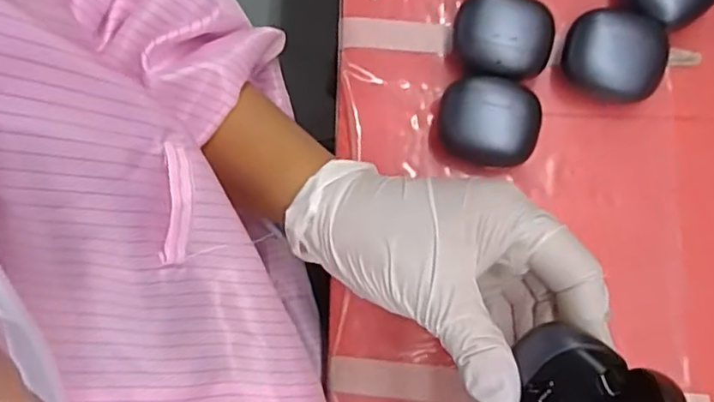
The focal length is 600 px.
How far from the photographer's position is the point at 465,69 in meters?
0.355

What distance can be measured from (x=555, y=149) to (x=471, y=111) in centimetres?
6.2

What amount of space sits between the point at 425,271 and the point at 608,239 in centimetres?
17.5

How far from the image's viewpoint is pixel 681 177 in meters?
0.355

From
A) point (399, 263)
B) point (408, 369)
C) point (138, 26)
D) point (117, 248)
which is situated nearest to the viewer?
point (117, 248)

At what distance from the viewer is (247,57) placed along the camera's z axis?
29.7 cm

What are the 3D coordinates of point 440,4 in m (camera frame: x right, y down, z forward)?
(0.052, -0.123, 0.374)

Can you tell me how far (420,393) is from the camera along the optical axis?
0.335m

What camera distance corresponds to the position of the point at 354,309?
349mm

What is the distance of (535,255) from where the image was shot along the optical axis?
22.5cm

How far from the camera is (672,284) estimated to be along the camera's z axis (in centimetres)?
34.5

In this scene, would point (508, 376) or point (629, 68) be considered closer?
point (508, 376)

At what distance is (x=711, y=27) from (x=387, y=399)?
0.954 feet

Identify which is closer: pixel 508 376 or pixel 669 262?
pixel 508 376

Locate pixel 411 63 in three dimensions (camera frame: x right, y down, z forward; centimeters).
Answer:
(3.4, -8.6, 37.1)

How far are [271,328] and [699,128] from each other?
282 mm

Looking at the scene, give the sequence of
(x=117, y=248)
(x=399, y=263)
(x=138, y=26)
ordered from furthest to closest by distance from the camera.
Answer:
(x=138, y=26), (x=399, y=263), (x=117, y=248)

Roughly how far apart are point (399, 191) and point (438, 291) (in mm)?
45

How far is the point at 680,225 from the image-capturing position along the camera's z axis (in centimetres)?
35.1

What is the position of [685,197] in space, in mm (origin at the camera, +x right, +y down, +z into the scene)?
(195, -2, 353)

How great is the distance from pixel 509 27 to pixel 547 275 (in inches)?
6.73

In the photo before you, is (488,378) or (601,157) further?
(601,157)

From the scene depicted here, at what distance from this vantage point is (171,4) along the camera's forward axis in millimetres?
290
